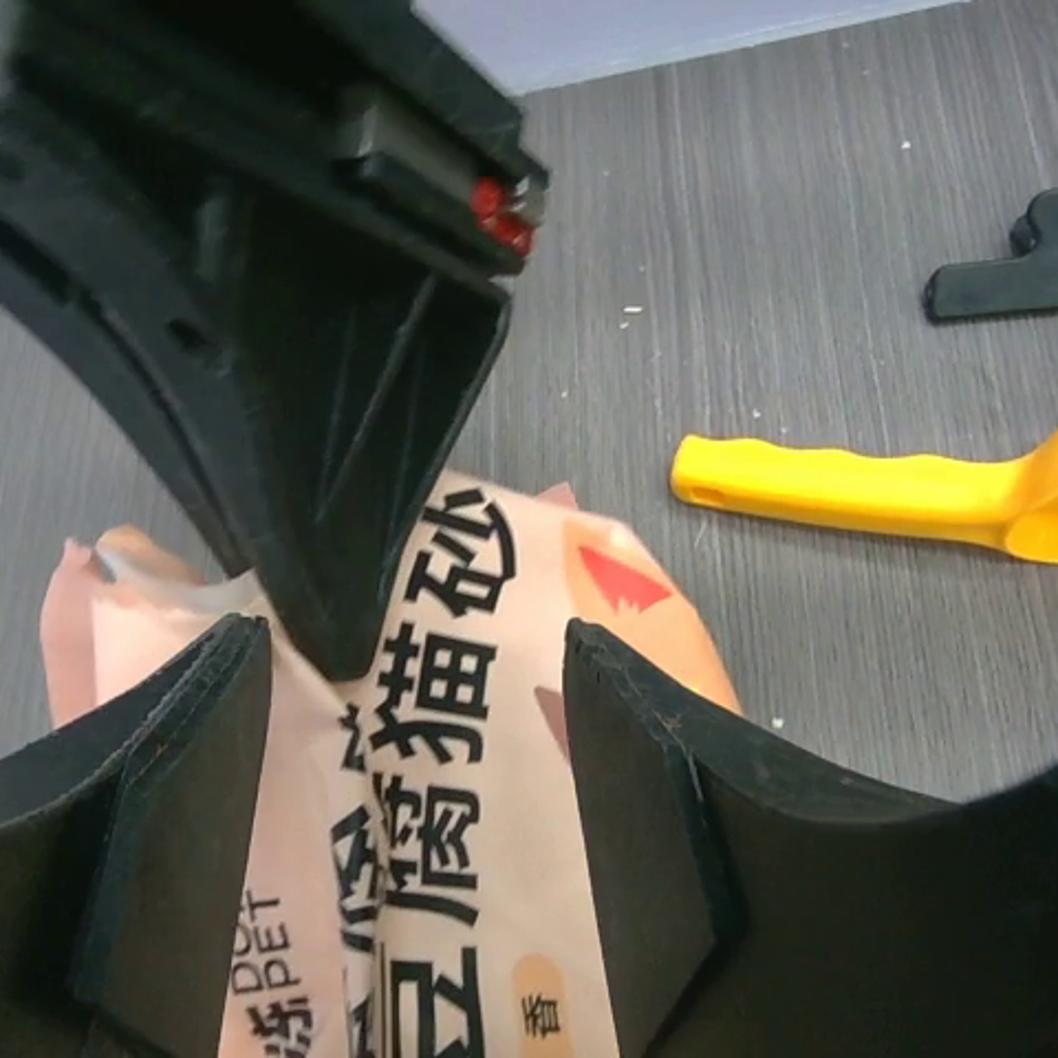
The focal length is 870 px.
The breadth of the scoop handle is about 1.1 in.
